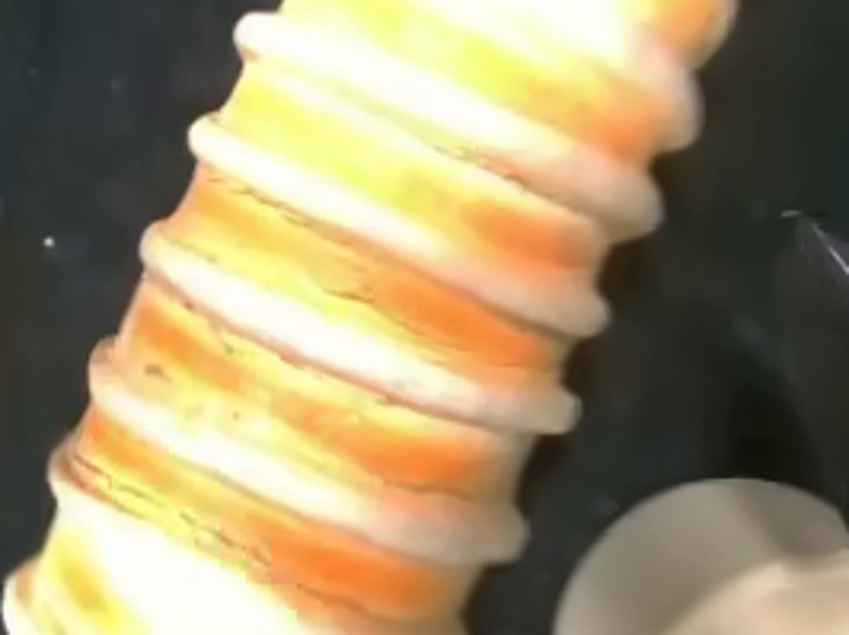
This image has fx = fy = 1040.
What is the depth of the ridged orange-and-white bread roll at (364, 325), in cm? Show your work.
Actual span ≈ 6.2 cm
Edges: (148, 233), (576, 417)
Span in pixels = sqrt((576 - 148)^2 + (417 - 233)^2) = 466 px
Depth = focal length * actual span / span in pixels = 1040 * 6.2 / 466 = 13.8 cm
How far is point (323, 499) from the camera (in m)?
0.130
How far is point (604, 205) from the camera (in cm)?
13.1
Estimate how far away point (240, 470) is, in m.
0.130
